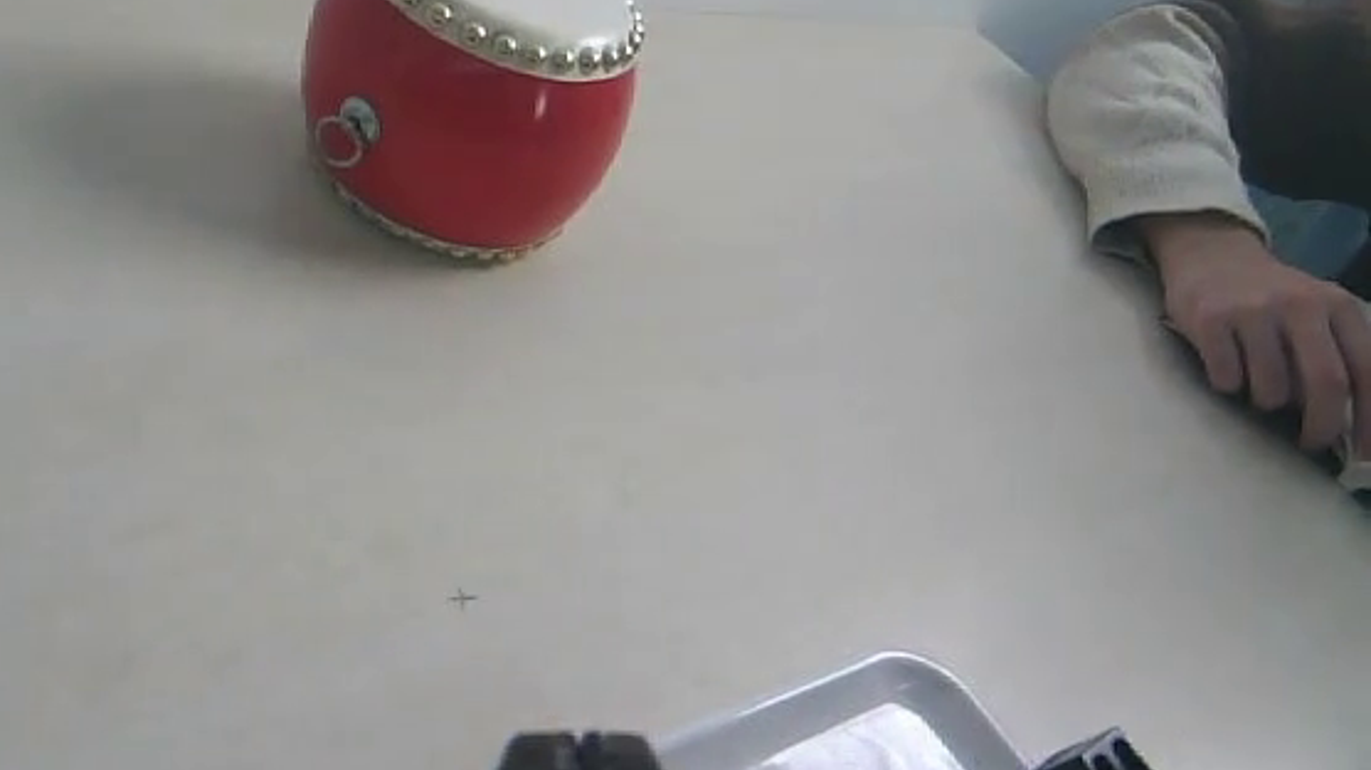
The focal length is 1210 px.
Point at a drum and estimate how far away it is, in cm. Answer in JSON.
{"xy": [469, 85], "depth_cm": 44.6}
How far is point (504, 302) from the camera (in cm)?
51.1
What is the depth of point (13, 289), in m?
0.415
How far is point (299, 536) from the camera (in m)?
0.389
